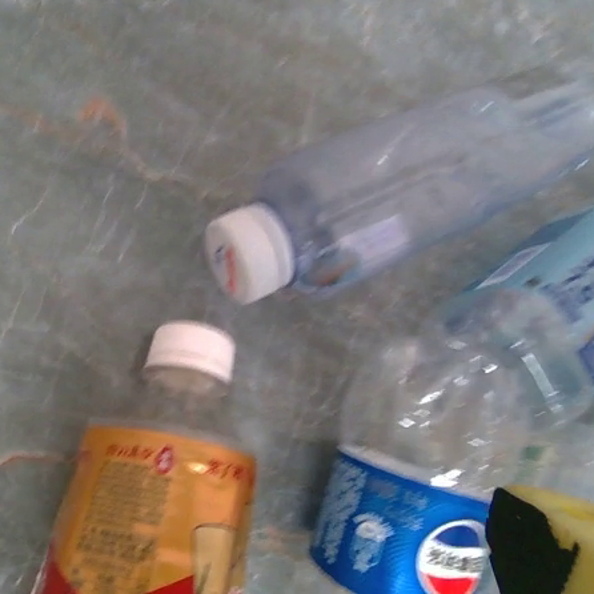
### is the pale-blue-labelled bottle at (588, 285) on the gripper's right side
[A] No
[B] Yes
[B]

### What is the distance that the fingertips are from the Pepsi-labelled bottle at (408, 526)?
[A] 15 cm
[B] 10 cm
[B]

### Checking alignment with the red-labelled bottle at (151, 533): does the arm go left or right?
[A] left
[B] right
[A]

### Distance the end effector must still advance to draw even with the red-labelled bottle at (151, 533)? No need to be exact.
3 cm.

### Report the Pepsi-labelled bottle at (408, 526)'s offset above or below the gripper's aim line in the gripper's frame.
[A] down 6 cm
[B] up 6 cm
[A]

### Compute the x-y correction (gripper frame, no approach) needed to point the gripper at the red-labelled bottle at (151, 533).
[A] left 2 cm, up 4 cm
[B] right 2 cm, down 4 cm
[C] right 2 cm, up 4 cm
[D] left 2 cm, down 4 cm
[D]

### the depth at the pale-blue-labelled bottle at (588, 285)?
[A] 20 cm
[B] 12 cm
[A]

